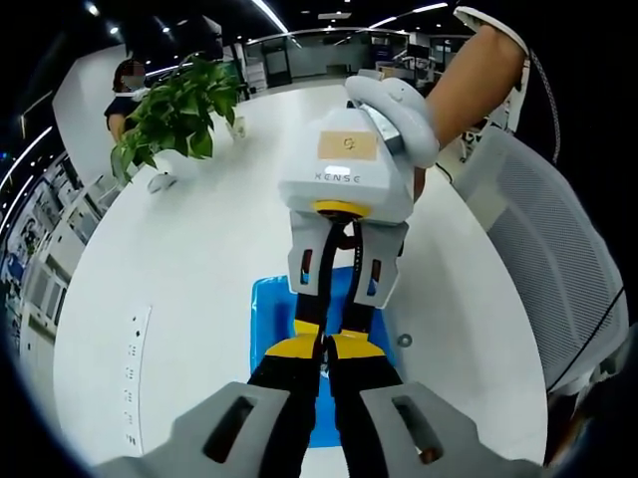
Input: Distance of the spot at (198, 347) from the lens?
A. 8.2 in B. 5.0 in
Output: A. 8.2 in
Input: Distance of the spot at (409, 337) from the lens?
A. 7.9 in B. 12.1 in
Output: A. 7.9 in
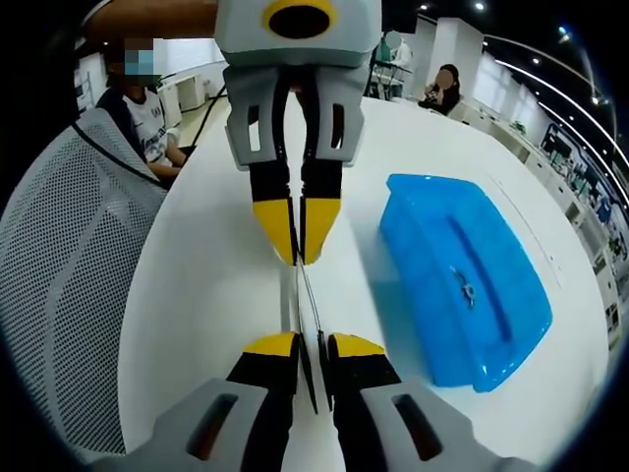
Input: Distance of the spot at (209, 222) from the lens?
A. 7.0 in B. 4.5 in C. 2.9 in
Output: A. 7.0 in
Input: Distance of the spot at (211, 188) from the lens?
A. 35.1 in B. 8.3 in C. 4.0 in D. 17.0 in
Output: B. 8.3 in
